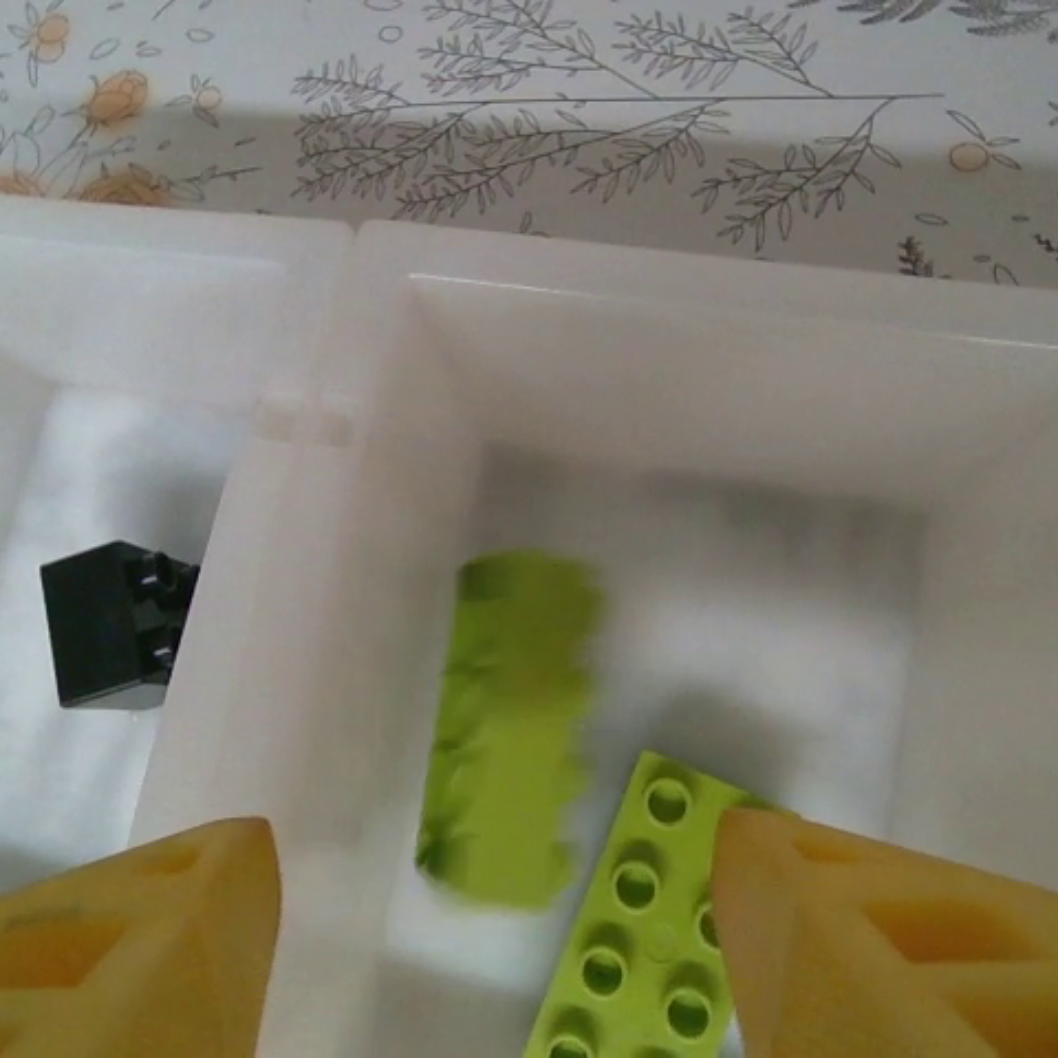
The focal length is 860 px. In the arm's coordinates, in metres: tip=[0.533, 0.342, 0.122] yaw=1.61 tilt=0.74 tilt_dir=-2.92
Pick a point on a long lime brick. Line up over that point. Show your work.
Long lime brick: at (640, 937)
Spot straight below the gripper: (565, 822)
Offset right in the image ≈ 0.013 m
Offset up in the image ≈ -0.020 m
Image right, in the arm's axes = (cos(yaw), sin(yaw)) = (cos(1.61), sin(1.61)) = (-0.039, 0.999)
Image up, in the arm's axes = (-sin(yaw), cos(yaw)) = (-0.999, -0.039)
Move = offset right × image right + offset up × image up = 0.013 × (-0.039, 0.999) + (-0.020) × (-0.999, -0.039) = (0.019, 0.014) m
Target = tip + move = (0.533, 0.342) + (0.019, 0.014) = (0.552, 0.356) m
Length of the move = √(0.019² + 0.014²) = 0.024 m
Lined up already (within 0.02 m)? 0.024 ≥ 0.02, so no
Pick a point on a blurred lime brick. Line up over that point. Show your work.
Blurred lime brick: at (514, 728)
Spot straight below the gripper: (565, 822)
Offset right in the image ≈ -0.009 m
Offset up in the image ≈ 0.018 m
Image right, in the arm's axes = (cos(yaw), sin(yaw)) = (cos(1.61), sin(1.61)) = (-0.039, 0.999)
Image up, in the arm's axes = (-sin(yaw), cos(yaw)) = (-0.999, -0.039)
Move = offset right × image right + offset up × image up = -0.009 × (-0.039, 0.999) + 0.018 × (-0.999, -0.039) = (-0.018, -0.010) m
Target = tip + move = (0.533, 0.342) + (-0.018, -0.010) = (0.515, 0.332) m
Length of the move = √((-0.018)² + (-0.010)²) = 0.021 m
Lined up already (within 0.02 m)? 0.021 ≥ 0.02, so no
